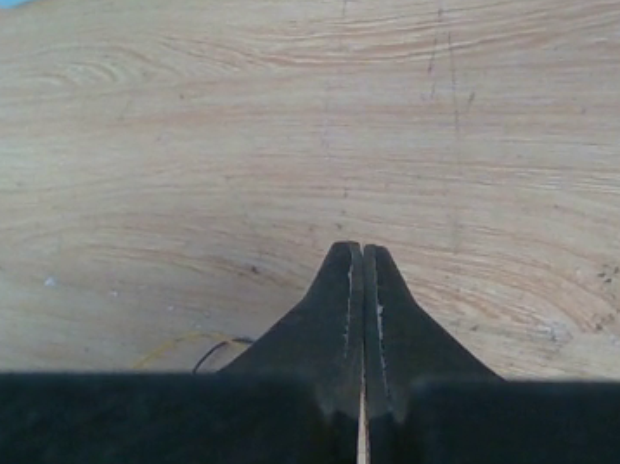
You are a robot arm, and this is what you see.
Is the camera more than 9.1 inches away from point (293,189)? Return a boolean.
True
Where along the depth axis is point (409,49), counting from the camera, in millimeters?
The distance between the lens and point (409,49) is 338 millimeters.
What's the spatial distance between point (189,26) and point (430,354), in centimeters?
In the real scene, point (189,26) and point (430,354) are separated by 39 centimeters, point to point.
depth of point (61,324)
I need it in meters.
From the lens, point (61,324) is about 0.48 meters away.
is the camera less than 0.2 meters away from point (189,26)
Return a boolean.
False
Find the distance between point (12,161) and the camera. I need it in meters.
Point (12,161) is at a depth of 0.53 meters.
